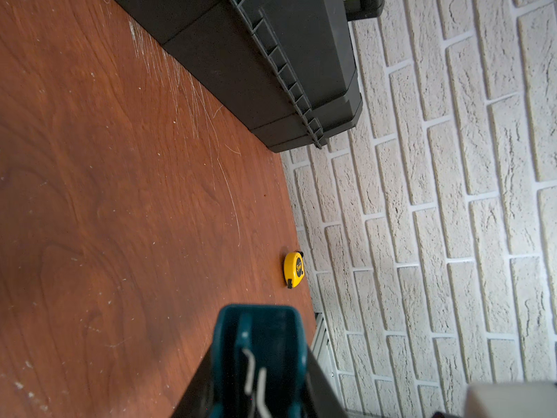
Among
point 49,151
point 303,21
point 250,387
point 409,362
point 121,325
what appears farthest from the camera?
point 409,362

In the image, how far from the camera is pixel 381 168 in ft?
1.712

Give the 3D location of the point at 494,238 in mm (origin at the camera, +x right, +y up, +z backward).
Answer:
(408, -54, -479)

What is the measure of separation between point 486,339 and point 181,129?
2.252 feet

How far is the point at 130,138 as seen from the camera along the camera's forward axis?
201mm

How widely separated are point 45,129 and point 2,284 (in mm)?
93

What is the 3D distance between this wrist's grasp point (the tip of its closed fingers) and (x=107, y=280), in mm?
138

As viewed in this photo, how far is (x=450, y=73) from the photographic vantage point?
458 millimetres

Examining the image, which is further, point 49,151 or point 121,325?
point 121,325

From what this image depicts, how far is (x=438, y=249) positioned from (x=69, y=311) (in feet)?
1.953

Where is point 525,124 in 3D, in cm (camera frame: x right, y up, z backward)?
(41.6, 13.4, -43.7)

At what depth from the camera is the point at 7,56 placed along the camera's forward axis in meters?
0.134

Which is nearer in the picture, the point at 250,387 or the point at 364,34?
the point at 250,387

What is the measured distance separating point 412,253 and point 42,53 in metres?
0.621

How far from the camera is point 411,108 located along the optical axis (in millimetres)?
485

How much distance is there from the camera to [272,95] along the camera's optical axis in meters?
0.328

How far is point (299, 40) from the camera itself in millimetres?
258

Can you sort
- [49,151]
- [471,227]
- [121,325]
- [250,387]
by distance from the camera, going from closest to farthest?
[250,387] < [49,151] < [121,325] < [471,227]

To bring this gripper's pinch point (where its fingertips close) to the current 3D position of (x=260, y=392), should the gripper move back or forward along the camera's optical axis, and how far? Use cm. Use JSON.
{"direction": "back", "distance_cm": 1.7}

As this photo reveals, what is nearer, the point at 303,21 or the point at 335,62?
the point at 303,21

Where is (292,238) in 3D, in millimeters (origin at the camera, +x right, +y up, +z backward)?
(29, -62, -525)

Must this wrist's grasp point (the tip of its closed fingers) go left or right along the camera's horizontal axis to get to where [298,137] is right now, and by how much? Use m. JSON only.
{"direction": "right", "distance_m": 0.042}

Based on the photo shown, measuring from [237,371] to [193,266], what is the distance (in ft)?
0.598

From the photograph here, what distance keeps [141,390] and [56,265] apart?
4.30 inches

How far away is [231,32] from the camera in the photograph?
0.769ft

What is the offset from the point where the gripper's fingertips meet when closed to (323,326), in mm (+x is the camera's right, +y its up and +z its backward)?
(123, -239, -531)

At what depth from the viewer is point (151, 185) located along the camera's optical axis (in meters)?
0.213
